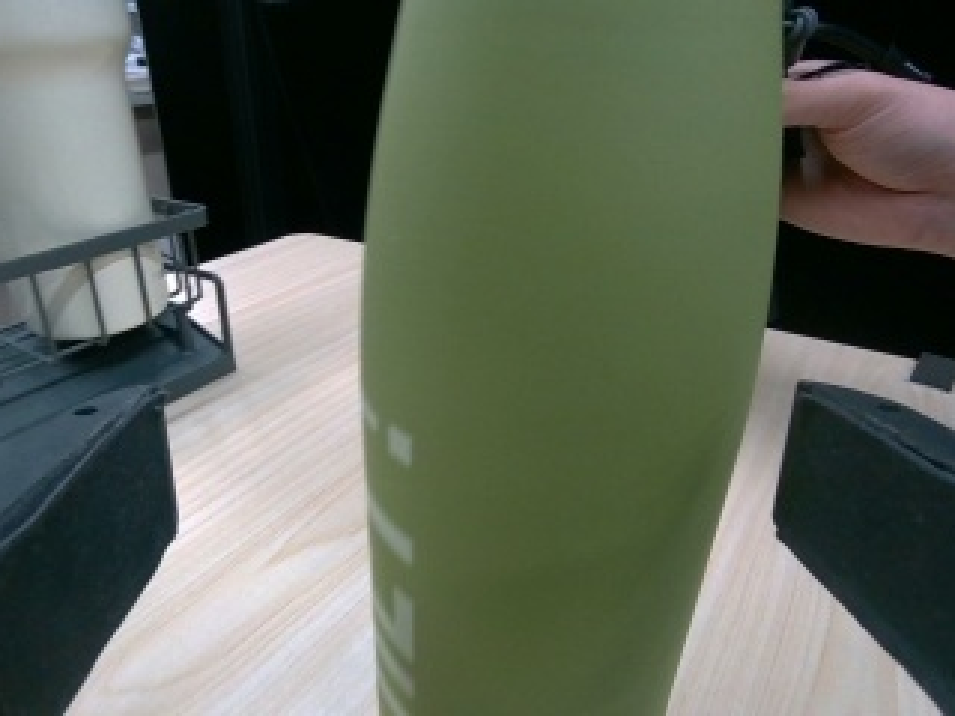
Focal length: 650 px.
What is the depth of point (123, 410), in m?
0.08
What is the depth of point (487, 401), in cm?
9.3
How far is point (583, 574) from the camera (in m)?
0.10
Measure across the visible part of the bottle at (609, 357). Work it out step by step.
True size ≈ 6.0 cm
Endpoints: (362, 357), (759, 357)
Apparent size = 759 - 362 = 397 px
